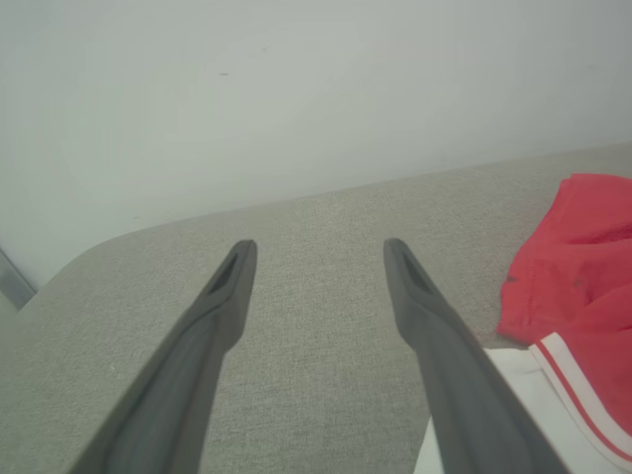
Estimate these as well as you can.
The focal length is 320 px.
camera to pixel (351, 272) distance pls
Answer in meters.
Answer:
Close to 0.280 meters.
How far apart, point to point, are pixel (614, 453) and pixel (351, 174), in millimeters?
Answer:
Close to 540 millimeters.
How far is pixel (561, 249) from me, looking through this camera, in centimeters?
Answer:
Approximately 22.2 centimeters.
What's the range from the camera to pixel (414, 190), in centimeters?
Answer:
The camera is 39.6 centimeters from pixel (414, 190).
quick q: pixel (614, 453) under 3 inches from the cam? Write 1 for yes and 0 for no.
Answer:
0
